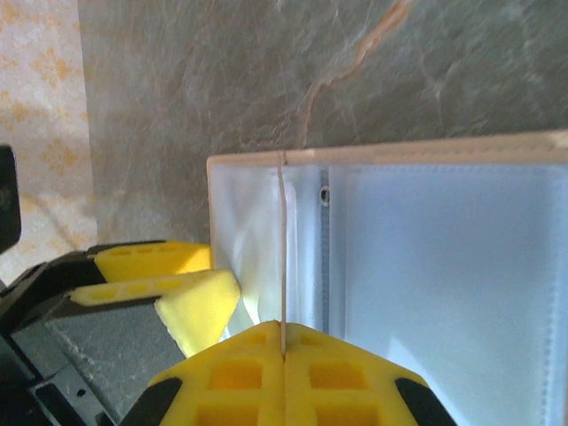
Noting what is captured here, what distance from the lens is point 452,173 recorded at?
0.084m

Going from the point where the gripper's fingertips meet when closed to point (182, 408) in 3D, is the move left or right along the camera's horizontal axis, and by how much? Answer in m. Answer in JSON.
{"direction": "left", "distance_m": 0.017}

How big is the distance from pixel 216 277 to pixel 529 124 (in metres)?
0.118

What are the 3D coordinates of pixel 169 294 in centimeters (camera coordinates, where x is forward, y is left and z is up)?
(12.8, 4.4, -3.1)

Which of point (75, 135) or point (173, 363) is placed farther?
point (75, 135)

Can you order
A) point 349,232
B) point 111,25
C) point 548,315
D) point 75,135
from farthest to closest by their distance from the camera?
point 75,135 > point 111,25 > point 349,232 > point 548,315

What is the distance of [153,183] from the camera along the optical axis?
0.280 metres

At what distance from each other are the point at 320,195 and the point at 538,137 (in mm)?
64

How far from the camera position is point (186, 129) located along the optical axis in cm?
21.6

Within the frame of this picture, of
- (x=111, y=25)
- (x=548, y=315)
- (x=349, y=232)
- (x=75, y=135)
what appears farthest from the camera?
(x=75, y=135)

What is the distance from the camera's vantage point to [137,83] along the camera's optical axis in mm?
293

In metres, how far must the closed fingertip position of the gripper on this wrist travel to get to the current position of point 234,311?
0.071

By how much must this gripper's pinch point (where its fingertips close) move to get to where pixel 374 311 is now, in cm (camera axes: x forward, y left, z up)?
(1.3, -2.6, 0.4)

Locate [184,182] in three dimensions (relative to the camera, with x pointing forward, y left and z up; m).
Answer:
(0.227, 0.068, 0.018)

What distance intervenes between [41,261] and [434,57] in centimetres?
66.3

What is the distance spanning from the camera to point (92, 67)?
44.5 cm

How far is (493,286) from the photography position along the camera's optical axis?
0.078 meters

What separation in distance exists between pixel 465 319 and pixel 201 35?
0.607 feet

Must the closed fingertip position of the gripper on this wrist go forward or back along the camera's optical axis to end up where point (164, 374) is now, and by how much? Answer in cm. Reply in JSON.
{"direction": "back", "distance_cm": 2.8}

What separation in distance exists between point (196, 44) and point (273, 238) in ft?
0.418

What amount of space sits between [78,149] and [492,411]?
660mm

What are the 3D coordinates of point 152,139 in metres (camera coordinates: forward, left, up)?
(0.274, 0.107, 0.056)

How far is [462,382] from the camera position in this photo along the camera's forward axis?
8.6 centimetres

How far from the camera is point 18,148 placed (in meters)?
0.534

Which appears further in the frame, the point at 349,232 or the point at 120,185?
the point at 120,185

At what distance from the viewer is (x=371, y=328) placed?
108mm

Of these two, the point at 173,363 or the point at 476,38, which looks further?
the point at 173,363
